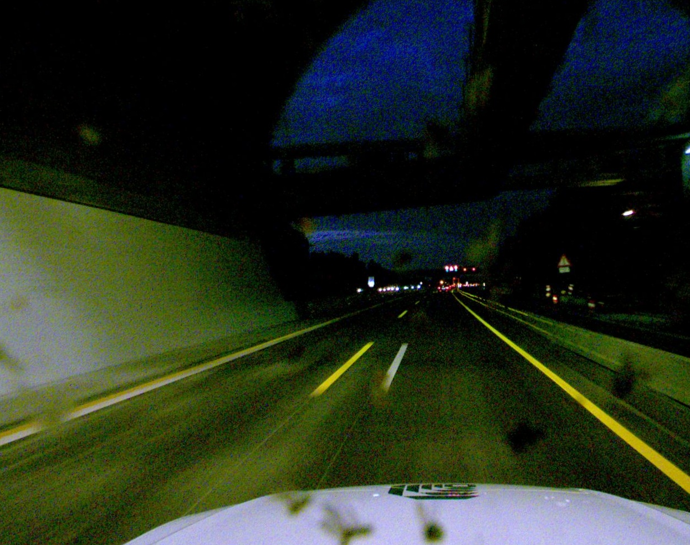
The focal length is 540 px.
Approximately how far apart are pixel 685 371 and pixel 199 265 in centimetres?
1247

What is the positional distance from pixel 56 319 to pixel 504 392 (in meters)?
7.60

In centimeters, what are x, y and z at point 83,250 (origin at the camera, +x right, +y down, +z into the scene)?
(-463, -39, 1071)

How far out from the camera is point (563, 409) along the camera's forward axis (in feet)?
19.8

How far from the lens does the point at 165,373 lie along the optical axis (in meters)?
10.0

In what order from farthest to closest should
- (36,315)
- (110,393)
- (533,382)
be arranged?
1. (36,315)
2. (110,393)
3. (533,382)

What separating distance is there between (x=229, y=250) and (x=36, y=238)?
7.98 metres

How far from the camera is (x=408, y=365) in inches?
389

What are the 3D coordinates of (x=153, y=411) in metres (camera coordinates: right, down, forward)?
(-2.27, 1.71, 7.09)

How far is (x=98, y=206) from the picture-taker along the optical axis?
1082 cm

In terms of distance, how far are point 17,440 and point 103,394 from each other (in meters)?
2.28

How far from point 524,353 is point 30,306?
895 cm

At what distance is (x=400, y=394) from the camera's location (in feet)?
24.3

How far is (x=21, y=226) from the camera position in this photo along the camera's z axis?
30.0 feet

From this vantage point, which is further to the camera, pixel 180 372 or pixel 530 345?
pixel 530 345

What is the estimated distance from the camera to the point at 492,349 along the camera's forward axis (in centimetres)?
1172

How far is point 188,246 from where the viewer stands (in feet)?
48.1

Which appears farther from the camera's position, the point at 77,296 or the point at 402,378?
the point at 77,296

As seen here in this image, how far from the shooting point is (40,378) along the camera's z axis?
9290mm

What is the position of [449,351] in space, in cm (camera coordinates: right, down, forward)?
(243, 175, 1175)

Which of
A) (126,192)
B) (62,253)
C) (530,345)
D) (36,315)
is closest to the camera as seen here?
(36,315)

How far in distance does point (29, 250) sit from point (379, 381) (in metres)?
5.89

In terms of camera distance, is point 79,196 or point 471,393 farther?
point 79,196
